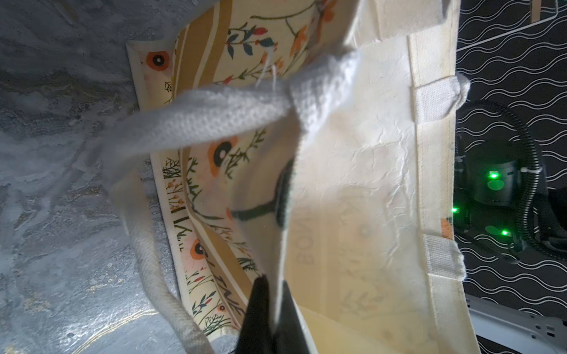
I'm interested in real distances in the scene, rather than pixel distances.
Can you estimate how far pixel <273, 26> is from pixel <270, 9>?
Approximately 11 millimeters.
Depth of pixel <273, 26> from the viewer?
Approximately 126 millimeters.
I'm trying to figure out if pixel <176, 197> or pixel <270, 9> is closer to the camera. Which?
Pixel <270, 9>.
If you measured from the camera, how much farther would pixel <17, 154> be than pixel <261, 119>?
Approximately 147 millimeters.
what depth is pixel <76, 139> at
Approximately 237 millimeters.
Estimate how far from the lens pixel <378, 281> is.
Approximately 274 millimeters.
